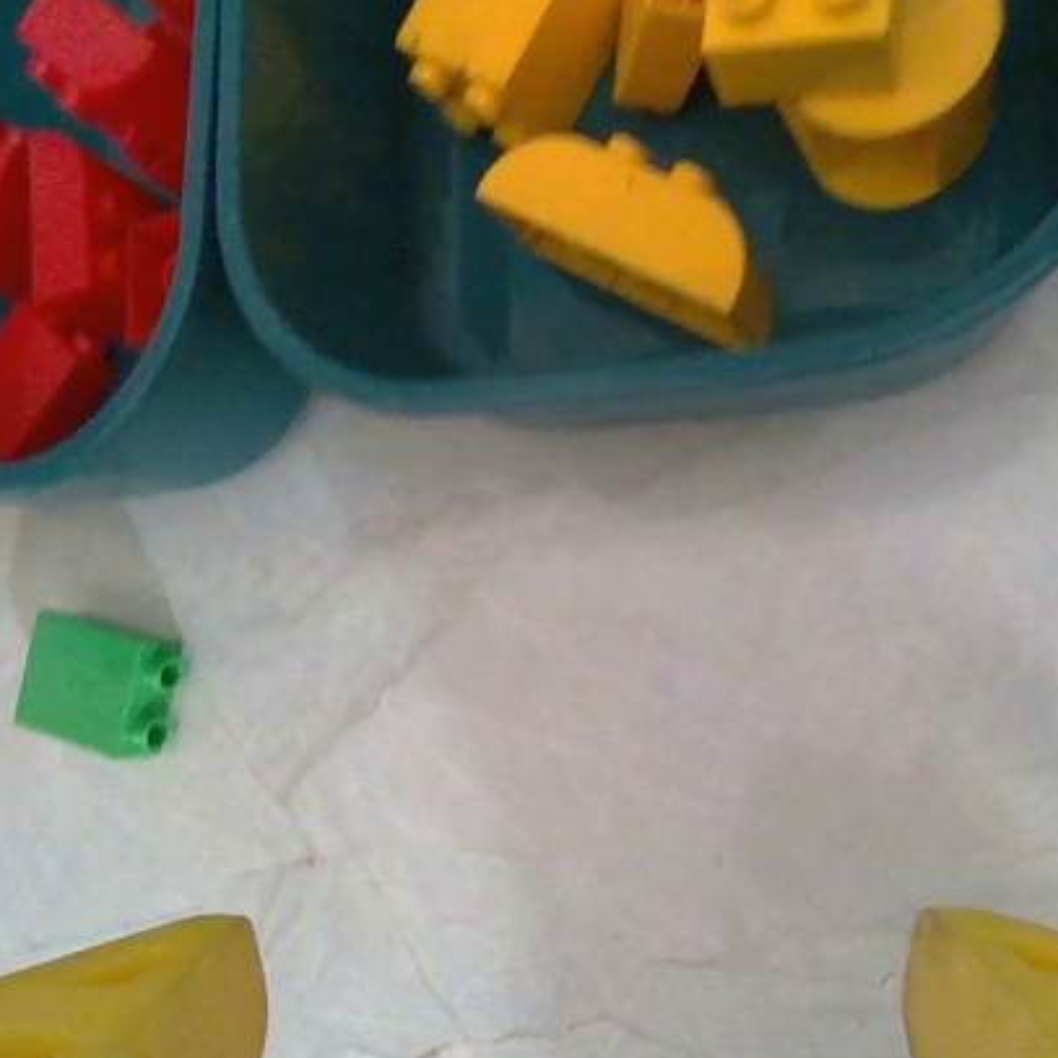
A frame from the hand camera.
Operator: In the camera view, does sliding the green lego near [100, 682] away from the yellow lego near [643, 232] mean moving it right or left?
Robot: left
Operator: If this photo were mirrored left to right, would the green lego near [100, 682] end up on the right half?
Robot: yes
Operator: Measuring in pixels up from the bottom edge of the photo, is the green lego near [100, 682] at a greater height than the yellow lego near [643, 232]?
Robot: no
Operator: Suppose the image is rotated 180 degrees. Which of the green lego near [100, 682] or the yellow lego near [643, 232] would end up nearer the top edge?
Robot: the green lego
